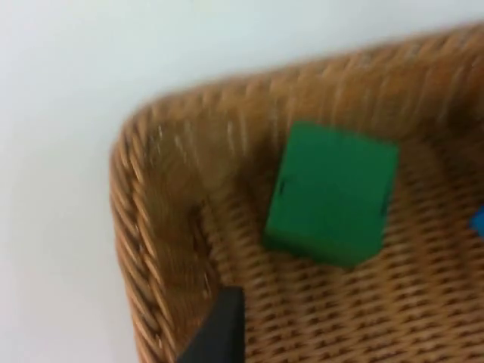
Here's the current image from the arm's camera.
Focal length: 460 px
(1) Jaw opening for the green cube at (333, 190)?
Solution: roughly 0.049 meters
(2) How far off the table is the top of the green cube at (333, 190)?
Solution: roughly 0.064 meters
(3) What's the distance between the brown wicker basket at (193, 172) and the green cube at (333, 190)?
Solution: roughly 0.074 meters
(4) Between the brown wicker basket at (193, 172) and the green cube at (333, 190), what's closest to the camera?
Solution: the green cube
